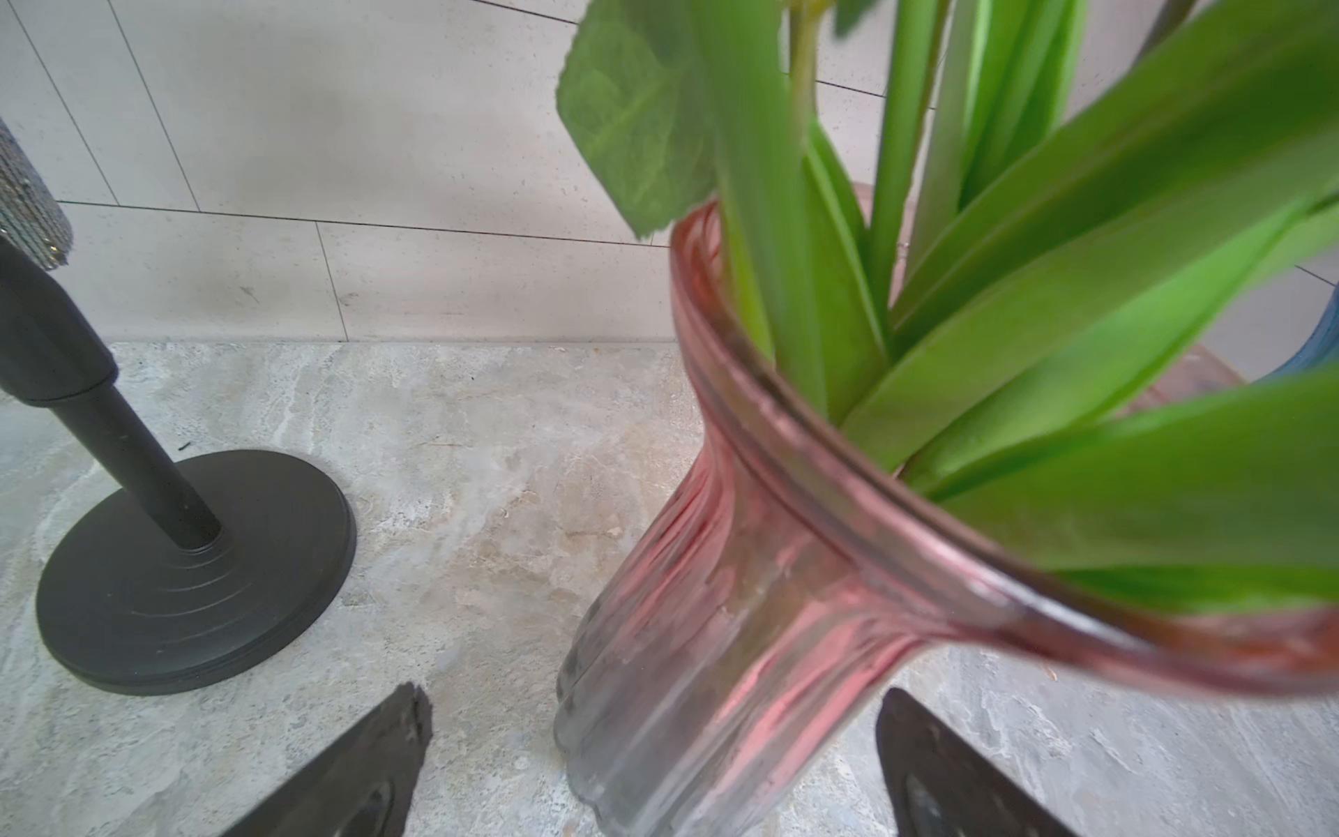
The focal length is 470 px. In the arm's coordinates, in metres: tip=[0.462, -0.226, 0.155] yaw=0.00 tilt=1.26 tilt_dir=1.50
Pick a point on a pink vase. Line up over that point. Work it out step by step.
Pink vase: pixel (694, 687)
Going straight down, the gripper lands at: (586, 806)
Error right in the image ≈ 0.017 m
Error up in the image ≈ 0.011 m
Image right, in the arm's axes = (cos(yaw), sin(yaw)) = (cos(0.00), sin(0.00)) = (1.000, 0.000)
Image up, in the arm's axes = (-sin(yaw), cos(yaw)) = (0.000, 1.000)
Move = error right · image right + error up · image up = 0.017 · (1.000, 0.000) + 0.011 · (0.000, 1.000) = (0.017, 0.011) m
Goal = tip + move = (0.462, -0.226) + (0.017, 0.011) = (0.479, -0.215) m
Length of the move = √(0.017² + 0.011²) = 0.02025 m
Lined up before moving (within 0.02 m)? 0.02025 ≥ 0.02, so no
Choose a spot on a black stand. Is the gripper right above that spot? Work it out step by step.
Black stand: pixel (202, 565)
Going straight down, the gripper lands at: (586, 806)
Error right in the image ≈ -0.179 m
Error up in the image ≈ 0.078 m
Image right, in the arm's axes = (cos(yaw), sin(yaw)) = (cos(0.00), sin(0.00)) = (1.000, 0.000)
Image up, in the arm's axes = (-sin(yaw), cos(yaw)) = (0.000, 1.000)
Move = error right · image right + error up · image up = -0.179 · (1.000, 0.000) + 0.078 · (0.000, 1.000) = (-0.179, 0.078) m
Goal = tip + move = (0.462, -0.226) + (-0.179, 0.078) = (0.283, -0.148) m
Length of the move = √((-0.179)² + 0.078²) = 0.195 m
Lined up (within 0.02 m)? 0.195 ≥ 0.02, so no
